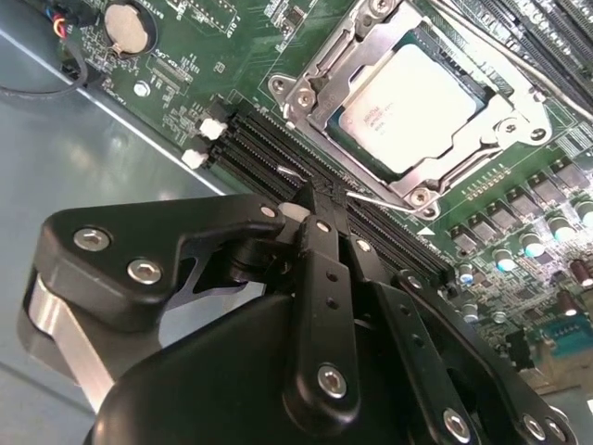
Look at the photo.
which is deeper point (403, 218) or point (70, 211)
Point (403, 218).
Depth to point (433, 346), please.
Approximately 8.4 cm.
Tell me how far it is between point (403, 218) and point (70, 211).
It comes to 15.2 cm.
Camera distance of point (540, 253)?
It's about 17.1 cm away.
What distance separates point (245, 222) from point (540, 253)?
Around 14.8 cm.
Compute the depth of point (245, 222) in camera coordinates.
Approximately 10.0 cm.
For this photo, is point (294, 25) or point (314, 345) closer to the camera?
It looks like point (314, 345) is nearer.
